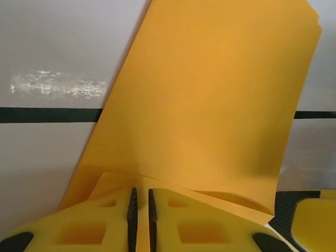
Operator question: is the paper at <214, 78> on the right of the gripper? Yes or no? Yes
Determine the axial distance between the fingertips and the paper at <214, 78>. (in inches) 1.3 inches ahead.
